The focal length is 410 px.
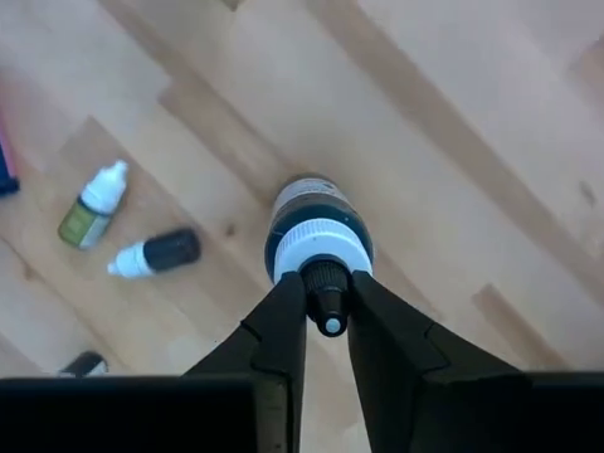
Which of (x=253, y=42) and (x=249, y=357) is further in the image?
(x=253, y=42)

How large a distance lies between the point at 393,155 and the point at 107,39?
0.153 metres

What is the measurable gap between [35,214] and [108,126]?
2.59 inches

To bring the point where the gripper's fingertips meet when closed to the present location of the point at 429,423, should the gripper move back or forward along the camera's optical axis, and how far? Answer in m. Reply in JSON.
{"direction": "back", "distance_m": 0.053}

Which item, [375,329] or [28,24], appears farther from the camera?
[28,24]

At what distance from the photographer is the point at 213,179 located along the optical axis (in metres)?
0.209

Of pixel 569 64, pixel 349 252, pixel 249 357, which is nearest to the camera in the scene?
pixel 249 357

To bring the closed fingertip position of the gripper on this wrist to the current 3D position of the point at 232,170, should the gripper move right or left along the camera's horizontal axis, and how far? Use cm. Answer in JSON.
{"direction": "left", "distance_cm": 4.4}

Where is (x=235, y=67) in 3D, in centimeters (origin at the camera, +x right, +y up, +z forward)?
(-3.2, 7.8, 19.8)

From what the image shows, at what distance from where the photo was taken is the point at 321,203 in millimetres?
130

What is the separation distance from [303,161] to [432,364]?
0.503ft

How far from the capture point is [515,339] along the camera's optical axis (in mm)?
210

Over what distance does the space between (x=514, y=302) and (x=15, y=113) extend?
0.906 ft

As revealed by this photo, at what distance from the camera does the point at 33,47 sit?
0.668ft

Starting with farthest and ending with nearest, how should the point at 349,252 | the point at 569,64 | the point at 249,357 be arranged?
1. the point at 569,64
2. the point at 349,252
3. the point at 249,357

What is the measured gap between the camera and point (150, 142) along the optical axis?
20.8cm

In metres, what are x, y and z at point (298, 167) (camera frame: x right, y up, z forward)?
(-0.002, 0.029, 0.204)

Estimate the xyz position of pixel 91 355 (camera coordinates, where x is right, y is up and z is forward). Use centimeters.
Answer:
(-12.1, -7.4, 23.1)

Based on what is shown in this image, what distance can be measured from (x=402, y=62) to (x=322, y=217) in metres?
0.110

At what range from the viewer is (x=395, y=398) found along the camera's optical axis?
2.73 inches

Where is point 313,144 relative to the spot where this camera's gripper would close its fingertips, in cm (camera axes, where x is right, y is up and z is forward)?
(-0.2, 5.9, 9.2)

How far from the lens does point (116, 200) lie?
0.205 m

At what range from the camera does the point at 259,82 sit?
0.651 ft

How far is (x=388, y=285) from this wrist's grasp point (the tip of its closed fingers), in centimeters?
10.8

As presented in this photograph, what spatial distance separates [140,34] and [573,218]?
22.9cm

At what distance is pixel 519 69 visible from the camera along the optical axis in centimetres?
18.8
